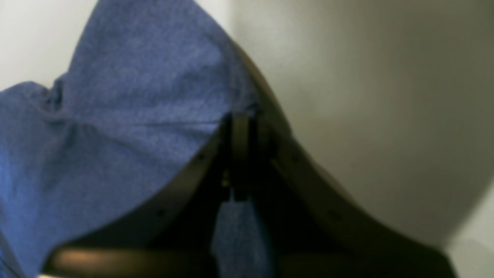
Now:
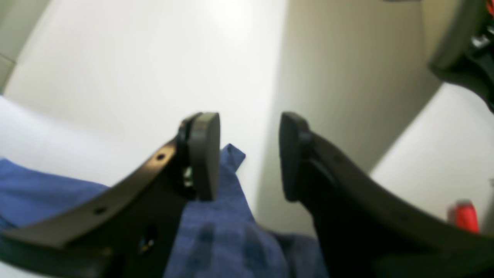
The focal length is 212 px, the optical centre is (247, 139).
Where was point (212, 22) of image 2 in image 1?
out of view
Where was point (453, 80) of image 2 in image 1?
out of view
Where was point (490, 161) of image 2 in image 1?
out of view
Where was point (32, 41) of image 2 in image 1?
out of view
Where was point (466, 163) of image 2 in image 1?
out of view
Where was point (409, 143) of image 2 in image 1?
out of view
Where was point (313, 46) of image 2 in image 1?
out of view
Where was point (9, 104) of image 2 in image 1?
out of view
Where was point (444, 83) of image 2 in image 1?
out of view
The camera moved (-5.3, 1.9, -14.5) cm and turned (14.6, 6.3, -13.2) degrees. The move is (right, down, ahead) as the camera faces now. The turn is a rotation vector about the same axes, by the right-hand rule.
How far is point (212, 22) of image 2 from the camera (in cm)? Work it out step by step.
Same point in image 1: out of view, so can't triangulate
Depth by eye ~ 37.4 cm
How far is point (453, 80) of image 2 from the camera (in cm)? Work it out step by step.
Same point in image 1: out of view, so can't triangulate
Depth by eye ~ 23.2 cm
